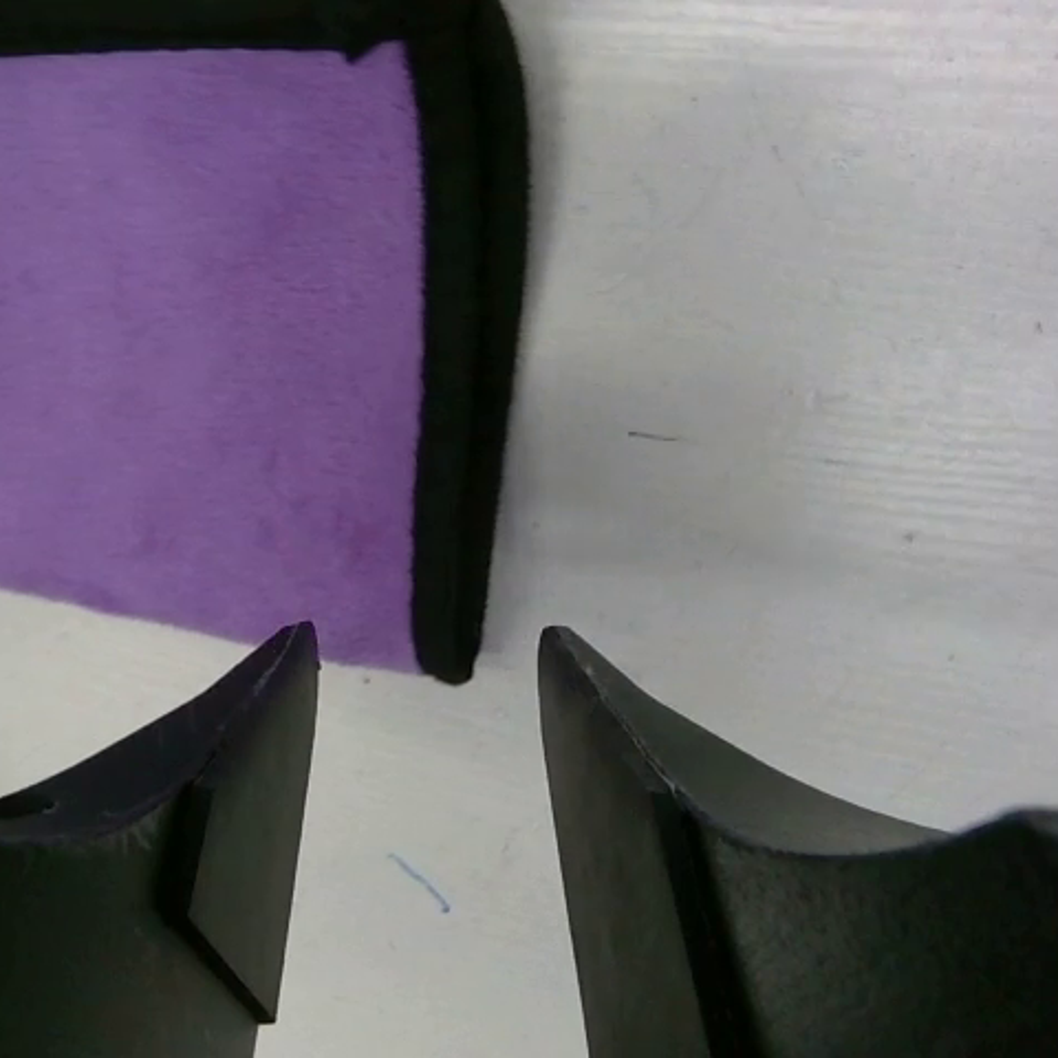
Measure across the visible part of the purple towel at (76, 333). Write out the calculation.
Physical size: about 13.3 cm
Endpoints: (76, 54), (76, 600)
Size in the image = 600 - 54 = 546 px
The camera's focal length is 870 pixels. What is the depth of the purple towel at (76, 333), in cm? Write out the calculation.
Depth = focal length * physical size / size in the image = 870 * 13.3 / 546 = 21.2 cm
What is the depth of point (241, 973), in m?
0.092
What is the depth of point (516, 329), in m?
0.172
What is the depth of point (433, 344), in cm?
17.7
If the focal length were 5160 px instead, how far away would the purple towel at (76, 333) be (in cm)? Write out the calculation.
Depth = focal length * physical size / size in the image = 5160 * 13.3 / 546 = 125.7 cm
